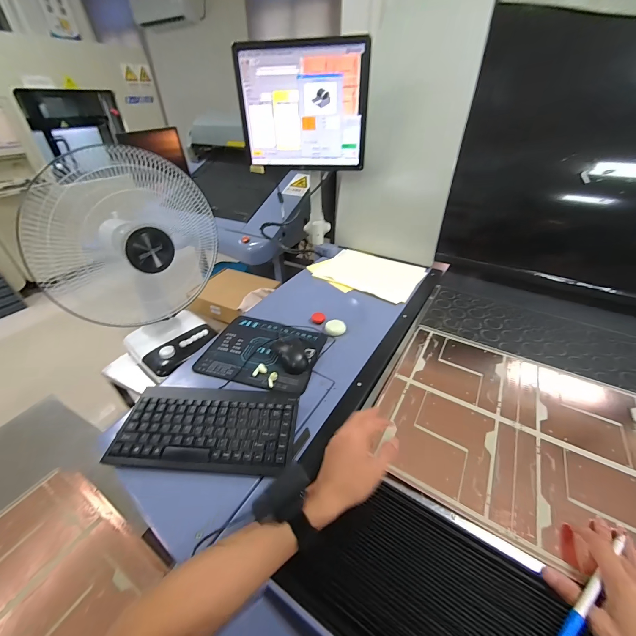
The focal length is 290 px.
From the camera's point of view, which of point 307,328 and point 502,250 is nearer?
point 307,328

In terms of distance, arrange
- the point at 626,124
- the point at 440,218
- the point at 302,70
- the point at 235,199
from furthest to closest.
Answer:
the point at 235,199 → the point at 626,124 → the point at 440,218 → the point at 302,70

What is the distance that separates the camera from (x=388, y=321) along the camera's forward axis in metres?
0.766

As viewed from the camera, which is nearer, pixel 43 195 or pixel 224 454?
pixel 224 454

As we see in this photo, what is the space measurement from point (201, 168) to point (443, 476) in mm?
2380

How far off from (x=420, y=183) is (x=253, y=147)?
1.760ft

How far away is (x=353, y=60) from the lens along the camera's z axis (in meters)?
0.738

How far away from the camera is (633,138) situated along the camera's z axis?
3.377 feet

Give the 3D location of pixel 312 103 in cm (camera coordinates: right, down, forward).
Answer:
(-1.6, -60.1, 81.0)

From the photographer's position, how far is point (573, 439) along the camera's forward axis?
49.1 centimetres

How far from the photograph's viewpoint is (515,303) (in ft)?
3.004

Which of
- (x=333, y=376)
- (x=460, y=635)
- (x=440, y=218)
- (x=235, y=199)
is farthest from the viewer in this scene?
(x=235, y=199)

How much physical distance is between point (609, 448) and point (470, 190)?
1.442 meters

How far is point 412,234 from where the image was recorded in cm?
97.1

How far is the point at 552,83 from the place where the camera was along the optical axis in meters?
1.145

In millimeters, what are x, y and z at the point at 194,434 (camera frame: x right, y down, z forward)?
(-205, 194, 480)

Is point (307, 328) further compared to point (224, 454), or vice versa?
point (307, 328)

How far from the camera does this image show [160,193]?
2.740 feet

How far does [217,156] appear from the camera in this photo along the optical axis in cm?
209.9

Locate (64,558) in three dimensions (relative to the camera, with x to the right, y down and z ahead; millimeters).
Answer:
(-486, 461, 553)

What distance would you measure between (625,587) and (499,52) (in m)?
1.677

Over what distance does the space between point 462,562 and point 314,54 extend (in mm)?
1079

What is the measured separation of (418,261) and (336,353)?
0.522 metres
